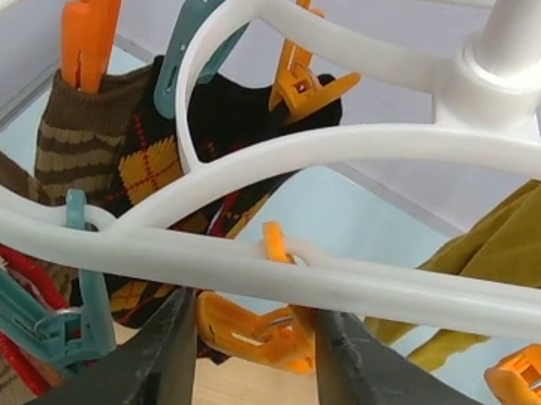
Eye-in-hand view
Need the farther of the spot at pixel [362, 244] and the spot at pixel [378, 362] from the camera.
the spot at pixel [362, 244]

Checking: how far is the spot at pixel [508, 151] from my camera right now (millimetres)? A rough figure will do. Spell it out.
one hundred forty-seven millimetres

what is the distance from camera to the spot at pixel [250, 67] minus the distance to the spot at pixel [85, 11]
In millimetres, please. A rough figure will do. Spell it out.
five hundred seventy-one millimetres

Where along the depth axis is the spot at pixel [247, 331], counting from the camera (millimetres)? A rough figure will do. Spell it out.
one hundred fifty millimetres

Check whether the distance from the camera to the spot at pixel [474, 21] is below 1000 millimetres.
yes

